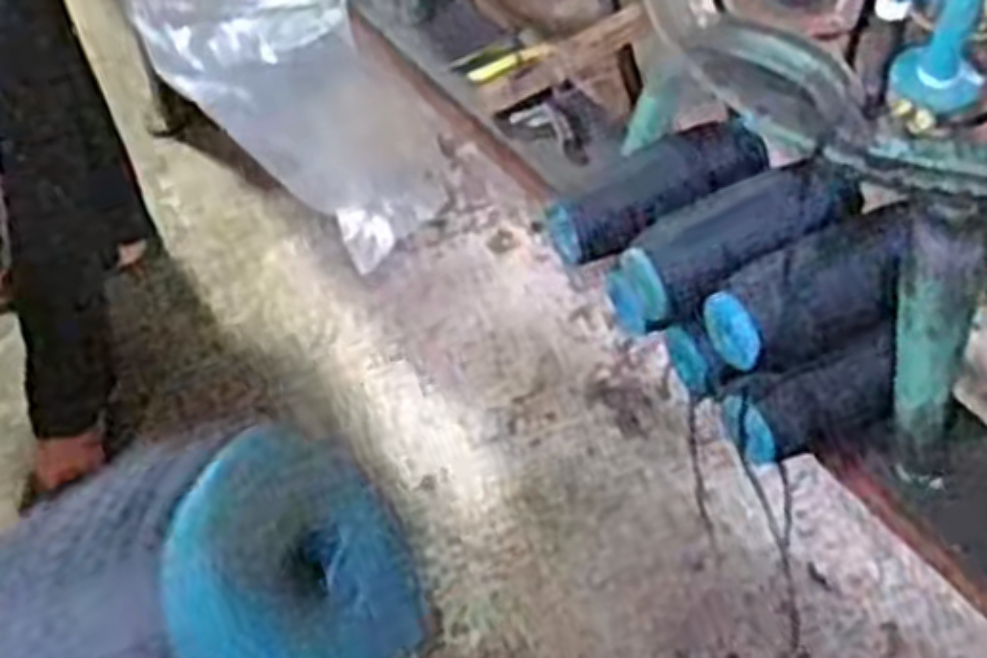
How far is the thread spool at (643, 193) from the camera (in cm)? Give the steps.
Endpoints: (553, 246), (751, 132)
True size ~ 15.7 cm
Size in the image = sqrt((751 - 553)**2 + (246 - 132)**2) = 228 px
Focal length ~ 1360 px
Depth = focal length * true size / size in the image = 1360 * 15.7 / 228 = 93.6 cm
